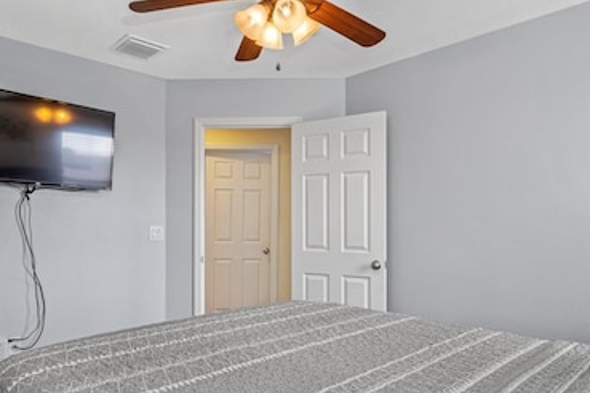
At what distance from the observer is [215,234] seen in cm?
495

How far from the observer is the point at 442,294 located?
119 inches

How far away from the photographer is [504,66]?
285 cm

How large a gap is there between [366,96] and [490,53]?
908 mm

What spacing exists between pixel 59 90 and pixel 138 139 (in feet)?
2.11

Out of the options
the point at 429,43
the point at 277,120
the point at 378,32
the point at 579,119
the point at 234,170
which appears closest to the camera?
the point at 378,32

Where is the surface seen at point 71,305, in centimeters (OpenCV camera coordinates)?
(-157, 77, 291)

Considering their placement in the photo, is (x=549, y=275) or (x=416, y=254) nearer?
(x=549, y=275)

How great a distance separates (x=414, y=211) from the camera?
320 centimetres

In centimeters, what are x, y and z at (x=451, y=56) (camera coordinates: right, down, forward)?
(103, -92, 307)

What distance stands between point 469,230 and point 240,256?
267 centimetres

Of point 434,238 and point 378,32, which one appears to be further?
point 434,238

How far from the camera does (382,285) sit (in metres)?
3.15

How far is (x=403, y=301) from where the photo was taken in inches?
126

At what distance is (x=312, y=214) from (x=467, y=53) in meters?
1.53

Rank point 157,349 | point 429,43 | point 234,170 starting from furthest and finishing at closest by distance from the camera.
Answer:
point 234,170, point 429,43, point 157,349

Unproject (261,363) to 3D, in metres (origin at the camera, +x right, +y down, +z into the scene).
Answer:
(-0.10, 0.47, 1.19)

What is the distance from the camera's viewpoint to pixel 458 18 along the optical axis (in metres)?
2.71

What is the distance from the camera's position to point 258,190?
16.2 feet

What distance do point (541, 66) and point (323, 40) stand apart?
51.1 inches

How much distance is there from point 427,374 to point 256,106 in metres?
2.83

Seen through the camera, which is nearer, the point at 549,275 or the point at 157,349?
the point at 157,349

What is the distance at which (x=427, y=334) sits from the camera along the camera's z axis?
155 cm
